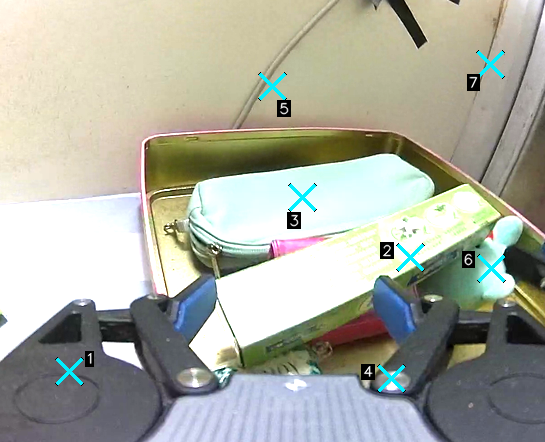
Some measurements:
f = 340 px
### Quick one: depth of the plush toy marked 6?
Somewhere near 0.202m.

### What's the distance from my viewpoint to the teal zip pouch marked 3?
0.273m.

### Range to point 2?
Approximately 0.177m.

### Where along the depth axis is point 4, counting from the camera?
Looks like 0.061m.

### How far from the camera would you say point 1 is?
Point 1 sits about 0.058m away.

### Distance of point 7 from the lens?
It's about 0.385m away.

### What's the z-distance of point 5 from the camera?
It's about 0.315m away.

